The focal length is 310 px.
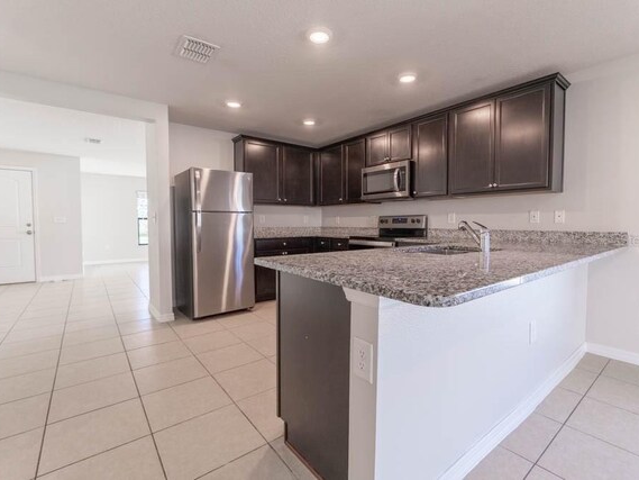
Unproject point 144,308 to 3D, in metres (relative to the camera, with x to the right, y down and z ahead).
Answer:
(-2.21, 0.87, 4.07)

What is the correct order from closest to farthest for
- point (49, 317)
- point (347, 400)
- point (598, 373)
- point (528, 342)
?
point (347, 400) → point (528, 342) → point (598, 373) → point (49, 317)

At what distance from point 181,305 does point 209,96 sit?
92.4 inches

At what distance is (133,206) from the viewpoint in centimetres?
855

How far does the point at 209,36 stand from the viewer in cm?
211

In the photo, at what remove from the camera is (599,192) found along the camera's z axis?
7.98ft

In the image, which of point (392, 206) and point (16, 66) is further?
point (392, 206)

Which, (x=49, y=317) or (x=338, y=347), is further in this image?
(x=49, y=317)

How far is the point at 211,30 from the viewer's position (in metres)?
2.05

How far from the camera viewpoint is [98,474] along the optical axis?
1.39 m

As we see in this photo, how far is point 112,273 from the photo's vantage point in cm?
683

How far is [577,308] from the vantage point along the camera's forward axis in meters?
2.44

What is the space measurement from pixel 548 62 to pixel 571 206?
115 centimetres

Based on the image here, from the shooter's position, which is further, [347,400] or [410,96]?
[410,96]

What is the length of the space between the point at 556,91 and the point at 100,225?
9384mm

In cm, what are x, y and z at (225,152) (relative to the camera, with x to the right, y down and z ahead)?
(-128, -120, 436)

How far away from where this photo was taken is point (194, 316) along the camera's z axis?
3.46m

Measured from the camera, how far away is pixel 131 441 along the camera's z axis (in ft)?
5.25

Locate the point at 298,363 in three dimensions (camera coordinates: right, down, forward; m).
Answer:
(-0.10, 0.57, 1.45)

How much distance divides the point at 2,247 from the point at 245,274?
190 inches

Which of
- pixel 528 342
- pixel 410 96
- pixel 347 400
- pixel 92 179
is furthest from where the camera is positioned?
pixel 92 179

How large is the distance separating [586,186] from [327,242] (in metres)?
2.96

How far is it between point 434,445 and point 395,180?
2.75m
